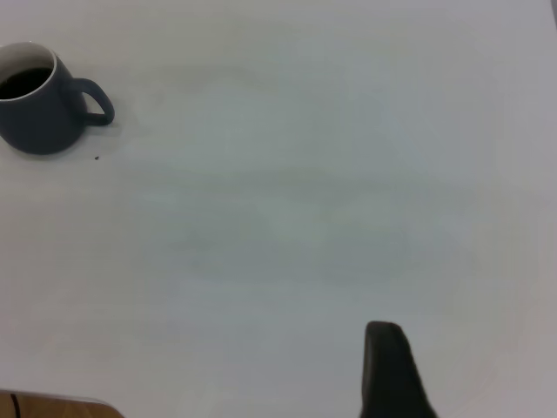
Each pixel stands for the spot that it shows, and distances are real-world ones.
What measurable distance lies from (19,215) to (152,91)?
203 mm

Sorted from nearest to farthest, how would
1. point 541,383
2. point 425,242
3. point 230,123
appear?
point 541,383 < point 425,242 < point 230,123

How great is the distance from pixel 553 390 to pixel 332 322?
7.62 inches

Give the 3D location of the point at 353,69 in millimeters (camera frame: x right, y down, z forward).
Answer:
(96, -174, 640)

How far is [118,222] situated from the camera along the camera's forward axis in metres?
0.531

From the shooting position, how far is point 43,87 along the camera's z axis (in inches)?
19.73

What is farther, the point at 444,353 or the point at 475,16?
the point at 475,16

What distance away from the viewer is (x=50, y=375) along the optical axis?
456 mm

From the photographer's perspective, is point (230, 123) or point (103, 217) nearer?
point (103, 217)

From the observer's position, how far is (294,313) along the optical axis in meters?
0.485

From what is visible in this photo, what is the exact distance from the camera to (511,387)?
1.490ft

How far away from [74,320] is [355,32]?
471 millimetres

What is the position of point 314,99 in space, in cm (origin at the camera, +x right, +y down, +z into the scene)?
(4.7, -13.2, 61.5)

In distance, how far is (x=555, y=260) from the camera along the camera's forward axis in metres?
0.514

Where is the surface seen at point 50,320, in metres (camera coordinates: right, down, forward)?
(-0.200, 0.096, 0.480)

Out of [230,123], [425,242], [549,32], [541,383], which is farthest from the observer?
[549,32]

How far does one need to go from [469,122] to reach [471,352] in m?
0.264

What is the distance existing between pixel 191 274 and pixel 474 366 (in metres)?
0.266

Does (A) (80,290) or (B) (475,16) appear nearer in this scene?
(A) (80,290)

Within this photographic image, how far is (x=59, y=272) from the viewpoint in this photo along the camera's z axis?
503 millimetres

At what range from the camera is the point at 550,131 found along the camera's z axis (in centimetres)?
59.4

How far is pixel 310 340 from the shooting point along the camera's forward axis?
1.550 feet

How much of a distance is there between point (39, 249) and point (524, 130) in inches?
20.74
